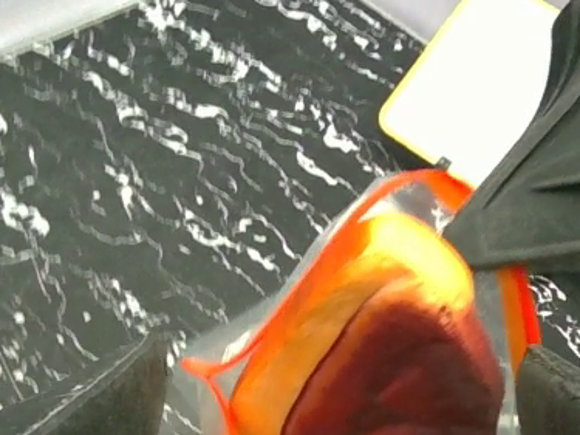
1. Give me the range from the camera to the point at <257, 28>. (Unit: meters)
0.820 meters.
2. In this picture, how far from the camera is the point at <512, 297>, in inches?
8.0 inches.
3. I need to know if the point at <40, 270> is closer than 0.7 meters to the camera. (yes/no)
Yes.
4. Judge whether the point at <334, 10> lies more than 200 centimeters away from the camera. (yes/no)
No.
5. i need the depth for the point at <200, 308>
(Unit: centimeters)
55.6 centimeters.
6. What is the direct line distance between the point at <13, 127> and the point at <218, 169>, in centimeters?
19.1 centimeters.
